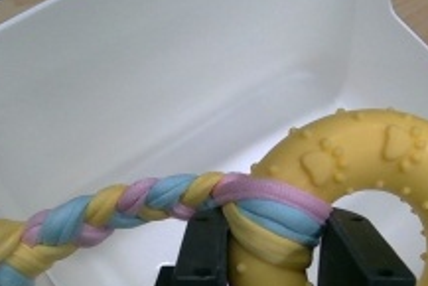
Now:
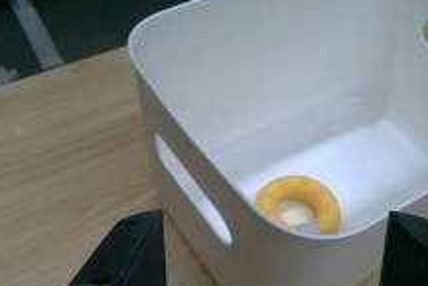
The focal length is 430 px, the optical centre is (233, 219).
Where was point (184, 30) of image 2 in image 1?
[29, 53]
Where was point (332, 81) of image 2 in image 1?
[273, 55]
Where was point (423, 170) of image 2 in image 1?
hidden
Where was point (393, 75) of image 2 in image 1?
[351, 46]
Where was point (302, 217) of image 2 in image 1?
hidden
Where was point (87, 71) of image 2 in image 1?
out of view
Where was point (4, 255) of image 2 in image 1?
out of view
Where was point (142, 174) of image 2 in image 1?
hidden
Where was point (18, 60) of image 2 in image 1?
out of view
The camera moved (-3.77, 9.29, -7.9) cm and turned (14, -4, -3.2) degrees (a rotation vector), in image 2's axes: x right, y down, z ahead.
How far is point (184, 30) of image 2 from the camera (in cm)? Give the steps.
Match in image 1: (29, 53)
Lens distortion: small
Without the rotation = (29, 53) rotated by (-14, 4, 3.2) degrees = (82, 159)
Disparity in y = 159 - 30 = 129 px
Pixels from centre = 159 - 219 = -60 px
Depth = (focal length * move down - pixels from centre * move ahead) / disparity = (430 * 9.29 - (-60) * (-7.9)) / 129 = (3994.7 - 474) / 129 = 3520.7 / 129 = 27.3 cm
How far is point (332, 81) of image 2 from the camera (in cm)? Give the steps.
Match in image 1: (273, 55)
Lens distortion: small
Without the rotation = (273, 55) rotated by (-14, 4, 3.2) degrees = (306, 169)
Disparity in y = 169 - 81 = 88 px
Pixels from centre = 169 - 219 = -50 px
Depth = (focal length * move down - pixels from centre * move ahead) / disparity = (430 * 9.29 - (-50) * (-7.9)) / 88 = (3994.7 - 395) / 88 = 3599.7 / 88 = 40.9 cm
